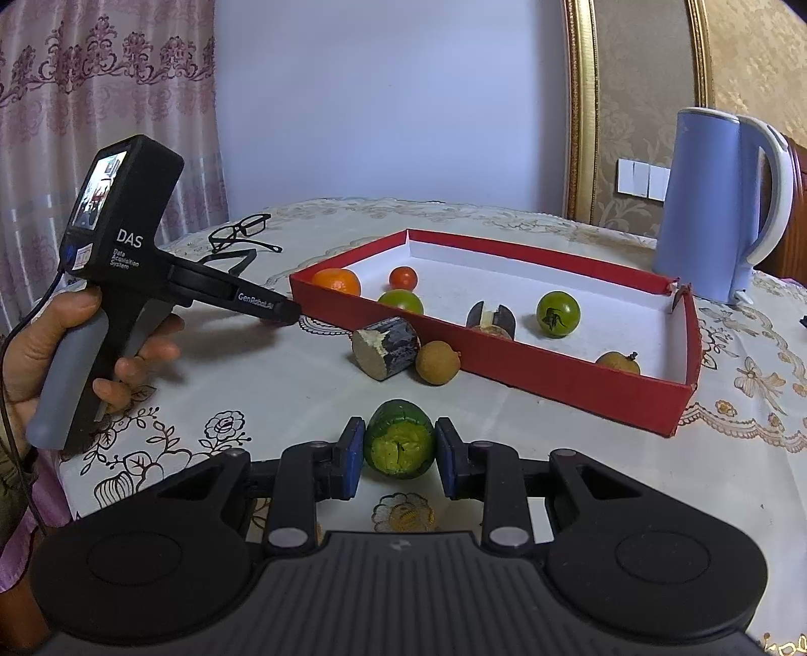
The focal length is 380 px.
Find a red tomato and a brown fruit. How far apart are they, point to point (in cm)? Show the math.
Red tomato: pixel (402, 278), depth ≈ 34.4 cm
Brown fruit: pixel (438, 363), depth ≈ 22.5 cm
Difference in the image plane ≈ 7.2 cm
Depth difference = 34.4 - 22.5 = 11.9 cm
Total distance = √(difference in the image plane² + depth difference²) = √(7.2² + 11.9²) = 13.9 cm
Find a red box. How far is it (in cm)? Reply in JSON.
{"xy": [651, 404], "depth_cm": 17.2}
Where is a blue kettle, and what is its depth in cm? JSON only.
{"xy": [710, 244], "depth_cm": 32.2}
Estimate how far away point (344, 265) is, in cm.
37.6
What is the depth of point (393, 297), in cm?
27.8
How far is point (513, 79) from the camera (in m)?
0.840
